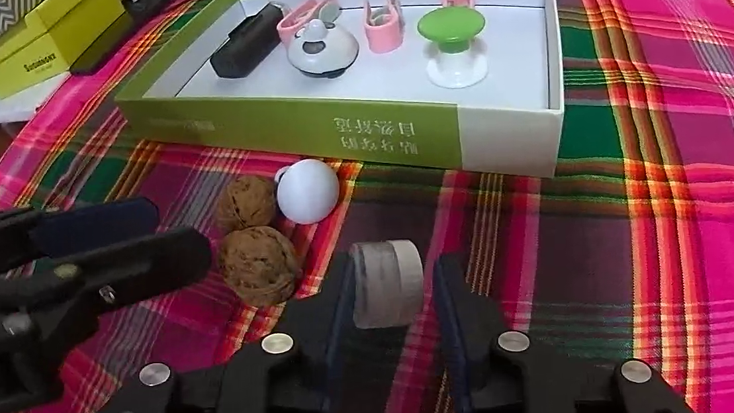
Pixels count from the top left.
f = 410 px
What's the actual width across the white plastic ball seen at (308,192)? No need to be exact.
1 inch
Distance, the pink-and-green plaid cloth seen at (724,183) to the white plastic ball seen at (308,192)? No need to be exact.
7 inches
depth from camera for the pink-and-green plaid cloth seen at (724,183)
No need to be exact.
5 inches
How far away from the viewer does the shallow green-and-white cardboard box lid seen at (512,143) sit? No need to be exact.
6 inches
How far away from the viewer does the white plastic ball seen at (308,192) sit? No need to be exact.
6 inches
